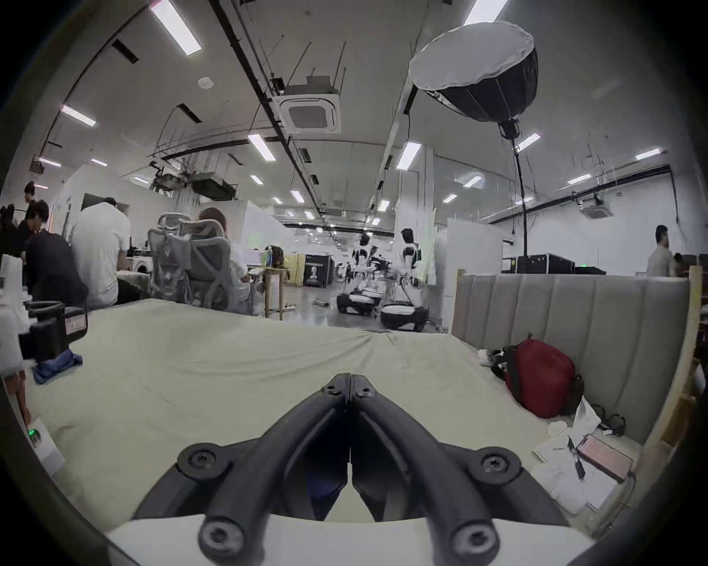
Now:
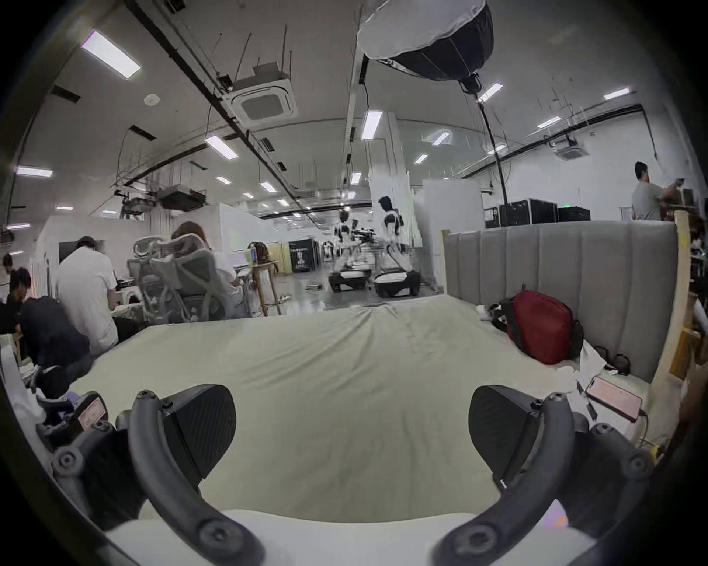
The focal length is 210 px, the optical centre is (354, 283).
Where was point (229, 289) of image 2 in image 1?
[237, 284]
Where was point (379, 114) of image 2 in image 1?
[418, 147]
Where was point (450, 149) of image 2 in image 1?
[480, 193]
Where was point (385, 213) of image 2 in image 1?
[405, 244]
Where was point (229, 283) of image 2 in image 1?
[238, 277]
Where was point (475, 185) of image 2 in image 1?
[498, 232]
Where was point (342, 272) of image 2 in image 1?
[351, 295]
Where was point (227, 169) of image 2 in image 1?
[262, 170]
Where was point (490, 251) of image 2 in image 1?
[502, 296]
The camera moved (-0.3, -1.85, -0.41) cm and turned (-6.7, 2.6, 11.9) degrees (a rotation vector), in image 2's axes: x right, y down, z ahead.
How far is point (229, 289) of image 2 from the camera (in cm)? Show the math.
In image 1: (237, 284)
Lens distortion: too large to triangulate
Depth by eye ≈ 124.4 cm
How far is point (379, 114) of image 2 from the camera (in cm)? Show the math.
In image 1: (418, 147)
Lens distortion: too large to triangulate
Depth by eye ≈ 314.4 cm
